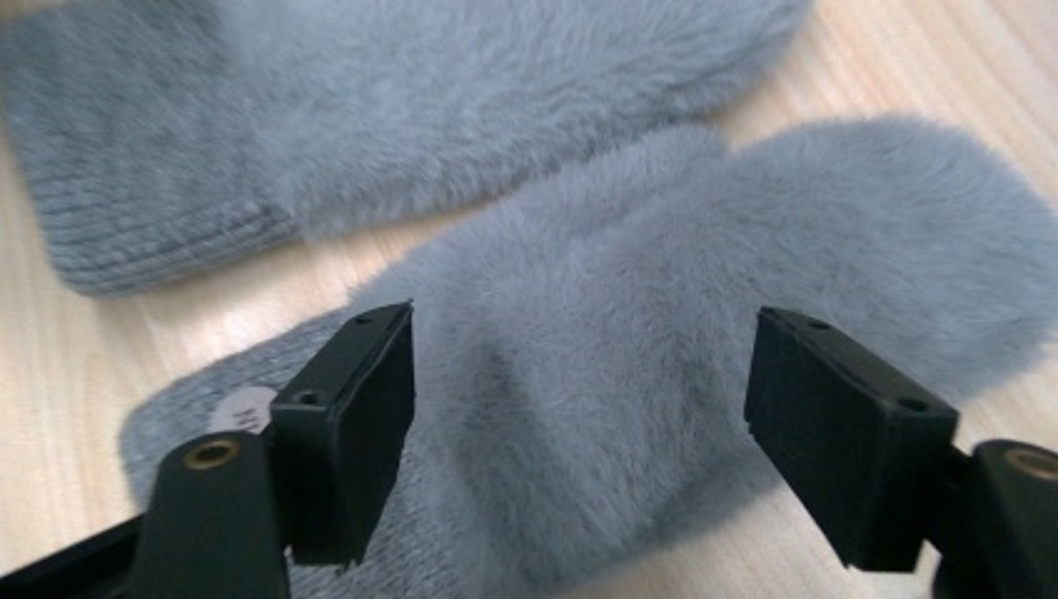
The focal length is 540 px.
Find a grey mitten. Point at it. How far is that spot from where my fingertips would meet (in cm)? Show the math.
Where the fingertips would meet: pixel (571, 331), depth: about 11.2 cm
Grey mitten: pixel (590, 293), depth: about 12.9 cm
Forward = object depth - fingertip depth = 12.9 - 11.2 = 1.7 cm
Right of the fingertips: about 0.6 cm
Down from the fingertips: about -0.8 cm
Straight-line distance = sqrt(forward^2 + right^2 + down^2) = sqrt(1.7^2 + 0.6^2 + (-0.8)^2) = 2.0 cm
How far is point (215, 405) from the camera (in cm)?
12.0
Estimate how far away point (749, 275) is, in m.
0.127
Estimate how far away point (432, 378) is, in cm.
12.5
